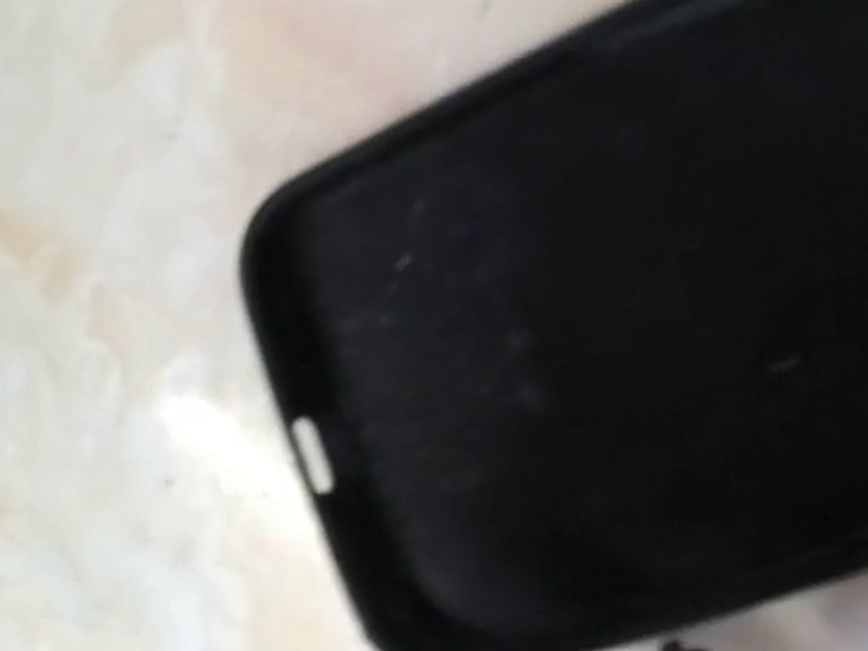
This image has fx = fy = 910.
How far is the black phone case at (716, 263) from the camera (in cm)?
12.2
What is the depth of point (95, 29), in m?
0.158
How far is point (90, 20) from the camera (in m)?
0.158
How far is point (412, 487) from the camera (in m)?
0.133
